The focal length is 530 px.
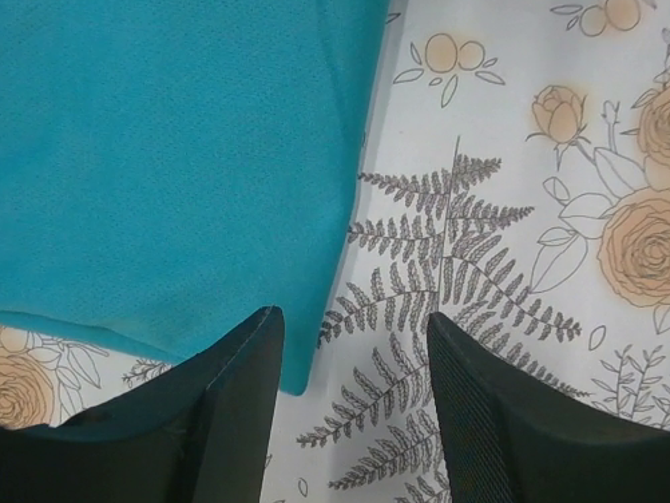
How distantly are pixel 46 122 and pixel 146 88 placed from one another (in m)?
0.036

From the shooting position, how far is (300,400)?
185 millimetres

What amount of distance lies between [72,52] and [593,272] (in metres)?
0.187

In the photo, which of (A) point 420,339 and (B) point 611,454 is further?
(A) point 420,339

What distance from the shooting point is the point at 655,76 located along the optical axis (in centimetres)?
16.8

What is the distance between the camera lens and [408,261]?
0.179m

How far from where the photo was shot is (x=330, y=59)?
0.542ft

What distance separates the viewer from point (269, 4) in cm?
16.6

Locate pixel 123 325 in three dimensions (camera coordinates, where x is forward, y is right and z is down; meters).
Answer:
(0.183, -0.073, 0.026)

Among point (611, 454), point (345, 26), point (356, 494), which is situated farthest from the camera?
point (356, 494)

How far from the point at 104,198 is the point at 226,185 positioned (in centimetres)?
4.1

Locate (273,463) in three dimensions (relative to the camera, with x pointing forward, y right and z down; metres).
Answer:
(0.187, -0.022, 0.076)

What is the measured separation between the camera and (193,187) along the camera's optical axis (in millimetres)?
174

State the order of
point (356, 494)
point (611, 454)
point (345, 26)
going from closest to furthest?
1. point (611, 454)
2. point (345, 26)
3. point (356, 494)

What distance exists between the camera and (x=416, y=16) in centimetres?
17.4

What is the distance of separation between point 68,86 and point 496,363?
0.518ft

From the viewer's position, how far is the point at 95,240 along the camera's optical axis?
17.9 cm

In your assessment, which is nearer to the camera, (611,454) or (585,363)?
(611,454)

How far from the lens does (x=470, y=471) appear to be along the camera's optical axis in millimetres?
89

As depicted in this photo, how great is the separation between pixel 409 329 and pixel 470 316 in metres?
0.021

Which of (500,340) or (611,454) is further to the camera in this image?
(500,340)

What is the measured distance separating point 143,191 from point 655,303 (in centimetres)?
17.6

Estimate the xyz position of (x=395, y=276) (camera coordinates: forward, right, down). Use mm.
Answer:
(180, 21, 9)
